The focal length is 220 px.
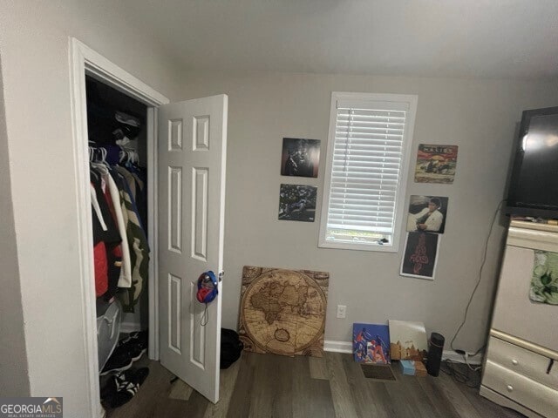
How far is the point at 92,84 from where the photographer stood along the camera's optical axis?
1.50 meters

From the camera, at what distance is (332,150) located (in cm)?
182

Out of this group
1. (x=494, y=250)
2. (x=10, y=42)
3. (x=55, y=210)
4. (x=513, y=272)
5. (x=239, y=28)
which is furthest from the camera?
(x=494, y=250)

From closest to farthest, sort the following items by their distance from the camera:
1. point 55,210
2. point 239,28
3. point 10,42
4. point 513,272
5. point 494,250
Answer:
point 10,42, point 55,210, point 239,28, point 513,272, point 494,250

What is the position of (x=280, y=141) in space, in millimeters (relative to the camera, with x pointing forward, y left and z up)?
(1830, -11, 550)

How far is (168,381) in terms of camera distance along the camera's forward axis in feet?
5.20

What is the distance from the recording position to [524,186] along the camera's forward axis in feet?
5.02

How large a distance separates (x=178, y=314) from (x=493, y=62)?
8.81 feet

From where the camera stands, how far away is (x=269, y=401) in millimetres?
1483

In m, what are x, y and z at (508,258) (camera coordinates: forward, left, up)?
(1.54, -1.57, -0.34)

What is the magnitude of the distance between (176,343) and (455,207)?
236 cm

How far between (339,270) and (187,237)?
1.26 meters

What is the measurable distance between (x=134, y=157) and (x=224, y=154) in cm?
86

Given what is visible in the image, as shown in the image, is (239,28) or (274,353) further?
(274,353)

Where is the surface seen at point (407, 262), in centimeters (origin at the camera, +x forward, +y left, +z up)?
(187, -107, -45)

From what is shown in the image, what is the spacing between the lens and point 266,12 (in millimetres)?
1139

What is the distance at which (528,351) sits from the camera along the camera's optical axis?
1465 mm

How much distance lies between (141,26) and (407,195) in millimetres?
2101

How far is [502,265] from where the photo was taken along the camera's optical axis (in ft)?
5.16

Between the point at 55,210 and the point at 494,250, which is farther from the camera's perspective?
the point at 494,250

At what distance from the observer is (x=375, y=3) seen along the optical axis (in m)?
1.04

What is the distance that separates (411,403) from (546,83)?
8.17 ft

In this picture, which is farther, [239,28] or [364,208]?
[364,208]
